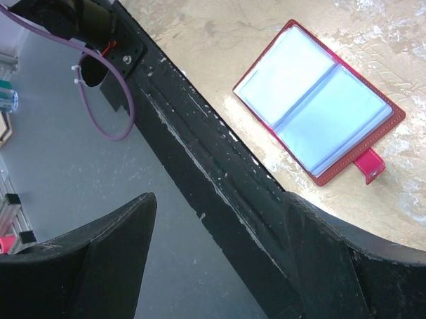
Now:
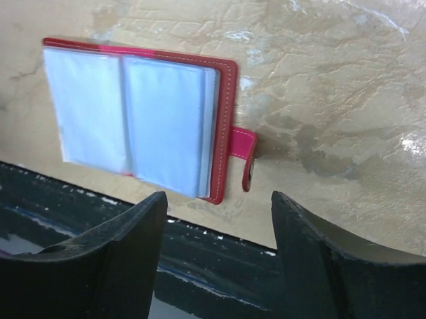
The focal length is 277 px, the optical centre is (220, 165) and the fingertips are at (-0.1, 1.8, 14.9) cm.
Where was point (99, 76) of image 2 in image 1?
[315, 64]
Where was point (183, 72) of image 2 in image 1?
[373, 98]
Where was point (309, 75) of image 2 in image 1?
out of view
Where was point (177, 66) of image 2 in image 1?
[371, 92]
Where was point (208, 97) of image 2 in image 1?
[373, 122]
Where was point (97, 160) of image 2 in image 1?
[259, 108]
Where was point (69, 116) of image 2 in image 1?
[269, 70]
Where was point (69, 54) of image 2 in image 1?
[308, 40]
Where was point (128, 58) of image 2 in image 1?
[343, 67]
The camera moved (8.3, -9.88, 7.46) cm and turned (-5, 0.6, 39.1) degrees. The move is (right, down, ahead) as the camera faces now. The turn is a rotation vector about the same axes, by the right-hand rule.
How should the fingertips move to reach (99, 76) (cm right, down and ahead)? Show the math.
Match in image 1: (315, 64)
Lens distortion: small
With the camera's turn undone = (315, 64) rotated by (5, -0.6, -39.1) degrees = (220, -1)
Parallax in x = 220 - 99 = 121 px
Pixels from centre = 220 - 220 = 0 px
Depth = (focal length * move right - pixels from centre * move ahead) / parallax = (277 * 8.3 - 0 * 7.46) / 121 = (2299.1 - 0) / 121 = 2299.1 / 121 = 19.0 cm
Right of the camera = (x - centre x) * depth / focal length = (99 - 220) * 19.0 / 277 = -8.3 cm
Down from the camera = (y - centre y) * depth / focal length = (76 - 165) * 19.0 / 277 = -6.1 cm
From the fingertips = (right, down, depth) - fingertips = (-8.3, -6.1, 19.0) - (-0.1, 1.8, 14.9) = (-8.2, -7.9, 4.1) cm
Between the fingers? no
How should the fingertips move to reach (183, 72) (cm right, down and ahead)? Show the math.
Match in image 1: (373, 98)
Lens distortion: small
With the camera's turn undone = (373, 98) rotated by (5, -0.6, -39.1) degrees = (288, -11)
Parallax in x = 288 - 183 = 105 px
Pixels from centre = 288 - 220 = 68 px
Depth = (focal length * move right - pixels from centre * move ahead) / parallax = (277 * 8.3 - 68 * 7.46) / 105 = (2299.1 - 507.28) / 105 = 1791.82 / 105 = 17.1 cm
Right of the camera = (x - centre x) * depth / focal length = (183 - 220) * 17.1 / 277 = -2.3 cm
Down from the camera = (y - centre y) * depth / focal length = (72 - 165) * 17.1 / 277 = -5.7 cm
From the fingertips = (right, down, depth) - fingertips = (-2.3, -5.7, 17.1) - (-0.1, 1.8, 14.9) = (-2.2, -7.5, 2.2) cm
Between the fingers? no
